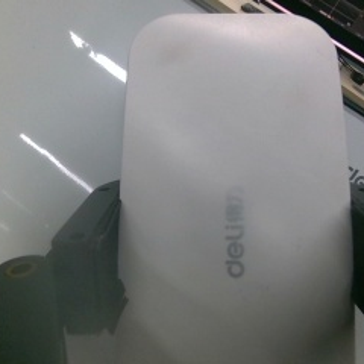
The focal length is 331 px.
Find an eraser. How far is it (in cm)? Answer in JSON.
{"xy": [237, 175], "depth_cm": 8.3}
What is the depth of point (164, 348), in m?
0.085
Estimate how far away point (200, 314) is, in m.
0.083
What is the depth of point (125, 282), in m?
0.086
